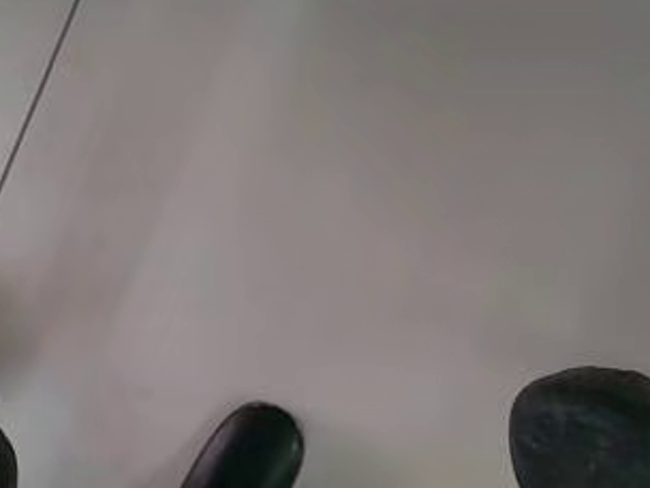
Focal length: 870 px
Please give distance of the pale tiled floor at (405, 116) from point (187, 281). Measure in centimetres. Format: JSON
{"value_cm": 19.4}

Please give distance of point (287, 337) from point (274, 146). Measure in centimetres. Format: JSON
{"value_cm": 13.6}

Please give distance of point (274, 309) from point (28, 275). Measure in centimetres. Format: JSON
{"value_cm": 17.9}

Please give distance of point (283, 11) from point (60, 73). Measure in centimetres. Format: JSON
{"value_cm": 16.6}

